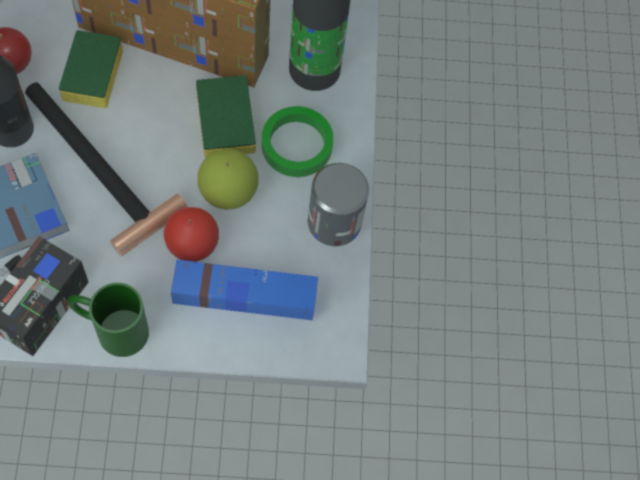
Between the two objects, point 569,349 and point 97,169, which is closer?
point 97,169

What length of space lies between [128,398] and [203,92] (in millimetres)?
906

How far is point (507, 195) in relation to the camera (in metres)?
2.517

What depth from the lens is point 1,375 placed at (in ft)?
7.477

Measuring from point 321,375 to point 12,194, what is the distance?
0.477 metres

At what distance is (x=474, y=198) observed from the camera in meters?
2.508

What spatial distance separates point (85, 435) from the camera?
2.239 meters

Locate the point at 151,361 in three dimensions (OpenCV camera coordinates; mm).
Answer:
(-216, 156, 1442)

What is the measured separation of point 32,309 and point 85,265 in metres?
0.125

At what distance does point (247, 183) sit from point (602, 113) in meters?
1.381

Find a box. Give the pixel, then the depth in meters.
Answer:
(38, 294), 1.393 meters

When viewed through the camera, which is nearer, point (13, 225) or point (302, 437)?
point (13, 225)

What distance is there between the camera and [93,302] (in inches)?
54.16

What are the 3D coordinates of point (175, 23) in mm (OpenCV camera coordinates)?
(-198, -296, 1538)

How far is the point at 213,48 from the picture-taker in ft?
5.121

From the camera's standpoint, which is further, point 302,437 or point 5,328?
point 302,437

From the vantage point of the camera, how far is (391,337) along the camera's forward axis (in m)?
2.363

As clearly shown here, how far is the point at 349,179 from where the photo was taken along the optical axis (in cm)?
144.2
